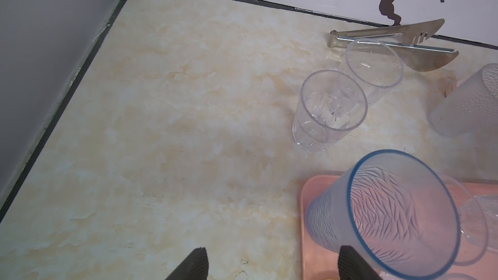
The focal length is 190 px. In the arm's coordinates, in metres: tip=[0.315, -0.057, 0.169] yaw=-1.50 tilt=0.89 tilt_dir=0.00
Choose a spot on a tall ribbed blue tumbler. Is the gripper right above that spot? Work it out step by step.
Tall ribbed blue tumbler: pixel (377, 213)
Spot straight below the gripper: (258, 249)
Error right in the image: about 0.128 m
Error up in the image: about 0.034 m
Image right, in the arm's axes = (cos(yaw), sin(yaw)) = (cos(-1.50), sin(-1.50)) = (0.071, -0.997)
Image up, in the arm's axes = (-sin(yaw), cos(yaw)) = (0.997, 0.071)
Move = error right * image right + error up * image up = 0.128 * (0.071, -0.997) + 0.034 * (0.997, 0.071) = (0.043, -0.125) m
Target = tip + move = (0.315, -0.057) + (0.043, -0.125) = (0.358, -0.182) m
Distance to move = sqrt(0.043^2 + (-0.125)^2) = 0.132 m
Lined up (within 0.02 m)? 0.132 >= 0.02, so no
